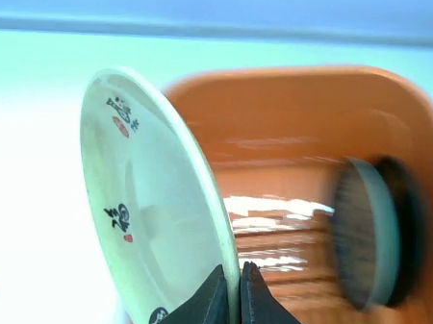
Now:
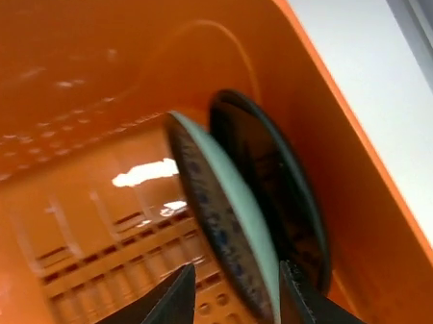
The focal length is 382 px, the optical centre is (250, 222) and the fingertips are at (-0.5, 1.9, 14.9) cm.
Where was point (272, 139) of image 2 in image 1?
[408, 195]
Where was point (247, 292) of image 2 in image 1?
[351, 293]
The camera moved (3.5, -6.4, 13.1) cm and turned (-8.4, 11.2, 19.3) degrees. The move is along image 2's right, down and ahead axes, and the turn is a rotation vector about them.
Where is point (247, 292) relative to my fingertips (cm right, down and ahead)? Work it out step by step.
Match in image 1: (351, 293)
Lens distortion: small
Corrected for the turn = (351, 293) rotated by (8.4, -11.2, -19.3) degrees = (282, 212)
Shift in y = 212 − 292 = -80 px
Pixels from centre = 212 − 222 = -10 px
Depth = (focal length × move down − pixels from centre × move ahead) / shift = (382 × (-6.4) − (-10) × 13.1) / (-80) = (-2444.8 − (-131)) / (-80) = -2313.8 / (-80) = 28.9 cm
Right of the camera = (x − centre x) × depth / focal length = (247 − 250) × 28.9 / 382 = -0.2 cm
Down from the camera = (y − centre y) × depth / focal length = (292 − 222) × 28.9 / 382 = 5.3 cm
From the fingertips = (right, down, depth) − fingertips = (-0.2, 5.3, 28.9) − (-0.5, 1.9, 14.9) = (0.3, 3.4, 14.0) cm
Between the fingers? no
